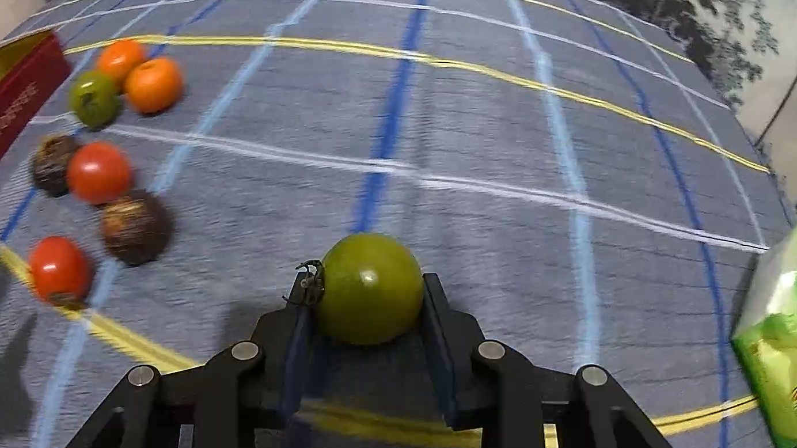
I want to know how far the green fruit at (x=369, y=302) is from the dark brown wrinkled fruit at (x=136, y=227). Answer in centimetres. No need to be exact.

roughly 10 cm

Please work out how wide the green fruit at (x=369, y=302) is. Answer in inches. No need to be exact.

roughly 1 in

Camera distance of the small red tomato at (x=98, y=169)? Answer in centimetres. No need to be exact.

roughly 13 cm

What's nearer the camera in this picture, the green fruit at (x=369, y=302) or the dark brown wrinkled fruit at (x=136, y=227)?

the green fruit

